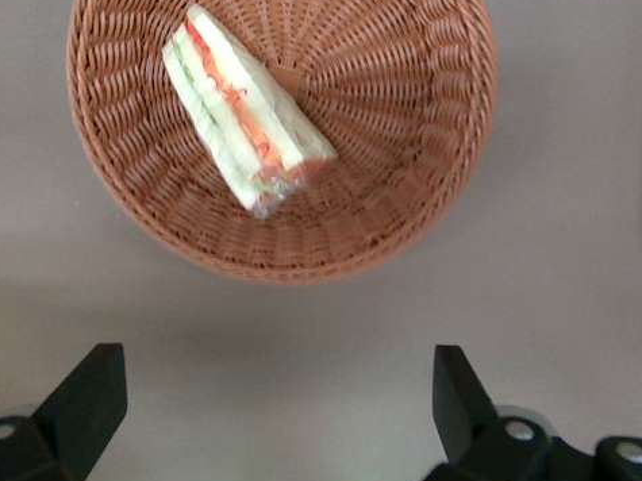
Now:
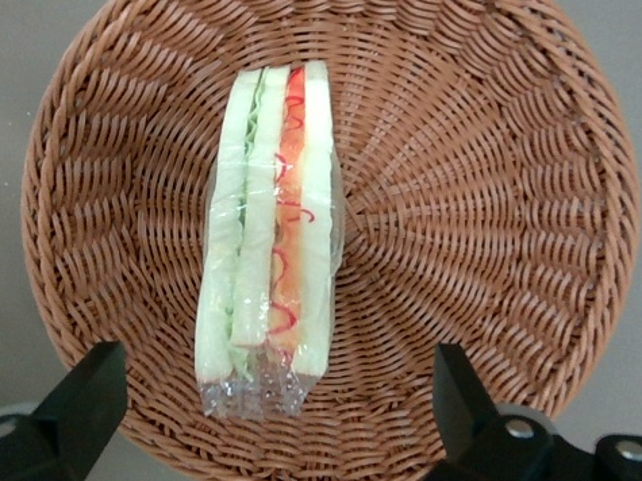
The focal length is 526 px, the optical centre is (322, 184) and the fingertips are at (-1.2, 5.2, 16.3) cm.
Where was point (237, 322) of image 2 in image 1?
[245, 167]
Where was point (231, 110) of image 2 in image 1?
[170, 69]
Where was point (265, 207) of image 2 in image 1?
[222, 107]
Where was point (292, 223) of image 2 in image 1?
[237, 102]
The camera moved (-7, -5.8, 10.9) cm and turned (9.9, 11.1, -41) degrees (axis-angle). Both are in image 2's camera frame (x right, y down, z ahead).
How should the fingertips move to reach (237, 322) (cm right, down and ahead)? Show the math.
Match in image 1: (245, 167)
Lens distortion: small
Corrected for the turn = (245, 167) rotated by (-9.9, -11.1, 41) degrees = (145, 167)
Disparity in y = 167 - 322 = -155 px
Pixels from centre = 167 - 184 = -17 px
Depth = (focal length * move down - pixels from centre * move ahead) / disparity = (526 * (-5.8) - (-17) * 10.9) / (-155) = (-3050.8 - (-185.3)) / (-155) = -2865.5 / (-155) = 18.5 cm
Right of the camera = (x - centre x) * depth / focal length = (237 - 322) * 18.5 / 526 = -3.0 cm
Down from the camera = (y - centre y) * depth / focal length = (322 - 184) * 18.5 / 526 = 4.9 cm
Offset = (right, down, depth) - fingertips = (-3.0, 4.9, 18.5) - (-1.2, 5.2, 16.3) = (-1.8, -0.3, 2.2) cm
Between the fingers? no
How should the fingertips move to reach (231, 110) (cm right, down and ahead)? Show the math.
Match in image 1: (170, 69)
Lens distortion: small
Corrected for the turn = (170, 69) rotated by (-9.9, -11.1, 41) degrees = (156, 43)
Disparity in x = 156 - 231 = -75 px
Pixels from centre = 156 - 322 = -166 px
Depth = (focal length * move right - pixels from centre * move ahead) / disparity = (526 * (-7) - (-166) * 10.9) / (-75) = (-3682 - (-1809.4)) / (-75) = -1872.6 / (-75) = 25.0 cm
Right of the camera = (x - centre x) * depth / focal length = (231 - 322) * 25.0 / 526 = -4.3 cm
Down from the camera = (y - centre y) * depth / focal length = (110 - 184) * 25.0 / 526 = -3.5 cm
Offset = (right, down, depth) - fingertips = (-4.3, -3.5, 25.0) - (-1.2, 5.2, 16.3) = (-3.1, -8.7, 8.7) cm
Between the fingers? no
